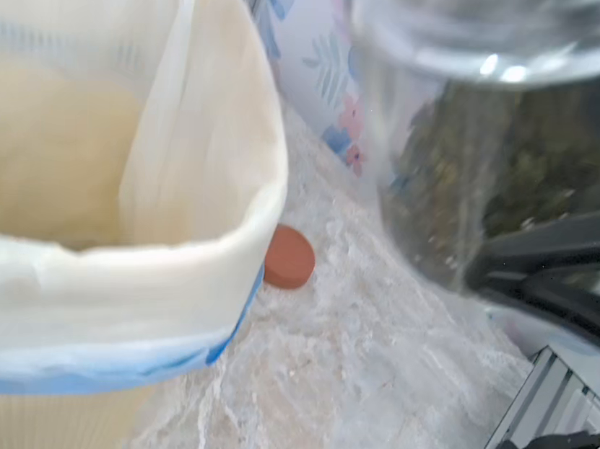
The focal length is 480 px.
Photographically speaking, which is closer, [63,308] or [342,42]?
[63,308]

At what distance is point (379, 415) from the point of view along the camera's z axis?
50.8cm

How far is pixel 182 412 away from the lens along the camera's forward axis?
1.378ft

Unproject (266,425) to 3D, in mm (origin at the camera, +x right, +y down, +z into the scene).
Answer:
(-32, 182, 446)

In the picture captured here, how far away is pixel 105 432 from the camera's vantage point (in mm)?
293

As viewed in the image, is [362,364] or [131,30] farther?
[362,364]

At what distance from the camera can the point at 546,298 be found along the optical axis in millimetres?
128

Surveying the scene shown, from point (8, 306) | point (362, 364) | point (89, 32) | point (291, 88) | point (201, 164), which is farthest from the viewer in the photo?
point (291, 88)

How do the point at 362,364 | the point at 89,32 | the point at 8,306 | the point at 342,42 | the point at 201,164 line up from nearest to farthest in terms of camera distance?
the point at 8,306
the point at 201,164
the point at 89,32
the point at 362,364
the point at 342,42

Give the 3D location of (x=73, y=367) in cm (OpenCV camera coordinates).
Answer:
(-8.1, 4.8, 16.5)

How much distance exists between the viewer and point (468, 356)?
622mm

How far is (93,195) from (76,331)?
27.6 centimetres

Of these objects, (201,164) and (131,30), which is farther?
(131,30)

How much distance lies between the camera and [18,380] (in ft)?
0.524

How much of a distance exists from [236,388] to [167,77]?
0.910 ft

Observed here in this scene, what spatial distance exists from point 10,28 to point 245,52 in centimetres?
16.4

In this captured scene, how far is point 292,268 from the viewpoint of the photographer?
1.868ft

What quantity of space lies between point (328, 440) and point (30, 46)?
15.62 inches

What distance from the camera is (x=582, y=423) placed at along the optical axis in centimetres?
63.4

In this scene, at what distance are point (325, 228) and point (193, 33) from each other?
385 millimetres

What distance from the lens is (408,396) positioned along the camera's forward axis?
54.0cm

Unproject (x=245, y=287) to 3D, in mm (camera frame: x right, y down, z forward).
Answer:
(-22, 24, 191)

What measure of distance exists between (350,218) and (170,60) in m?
0.424
